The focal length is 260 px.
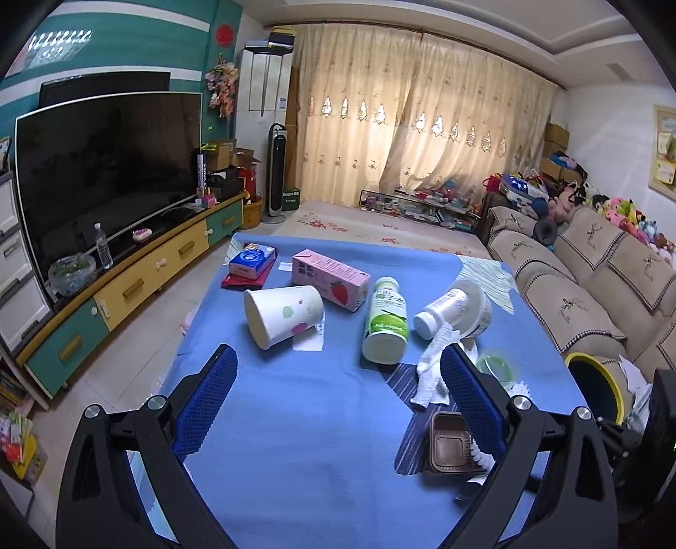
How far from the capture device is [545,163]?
1856 millimetres

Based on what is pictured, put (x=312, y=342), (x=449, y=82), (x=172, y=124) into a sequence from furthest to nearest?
(x=449, y=82) > (x=172, y=124) > (x=312, y=342)

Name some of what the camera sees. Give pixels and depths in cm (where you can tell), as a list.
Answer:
- TV (105, 168)
- green-labelled bottle (385, 323): 29.0 cm
- blue tissue pack (252, 260): 41.5 cm
- sofa (592, 287)
- small white bottle (439, 315): 33.2 cm
- brown plastic tray (450, 447): 21.2 cm

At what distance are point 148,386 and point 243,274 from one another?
965 millimetres

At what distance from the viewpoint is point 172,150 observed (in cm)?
139.3

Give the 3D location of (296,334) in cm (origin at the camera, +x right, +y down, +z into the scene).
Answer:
(-4.9, 6.9, 31.5)

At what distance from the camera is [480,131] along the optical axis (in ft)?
7.187

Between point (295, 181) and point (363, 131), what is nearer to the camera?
point (363, 131)

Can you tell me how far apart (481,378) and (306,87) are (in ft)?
10.155

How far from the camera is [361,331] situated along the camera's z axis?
1.160 feet

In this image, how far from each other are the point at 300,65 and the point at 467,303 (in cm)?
304.9

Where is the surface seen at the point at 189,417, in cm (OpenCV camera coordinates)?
(-4.6, 4.4, 6.4)

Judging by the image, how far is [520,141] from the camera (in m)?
2.079

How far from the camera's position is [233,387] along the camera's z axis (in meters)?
0.254

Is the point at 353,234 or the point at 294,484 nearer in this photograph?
the point at 294,484

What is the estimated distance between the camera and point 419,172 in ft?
8.677

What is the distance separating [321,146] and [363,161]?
0.499 metres

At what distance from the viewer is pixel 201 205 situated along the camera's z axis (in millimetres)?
1658
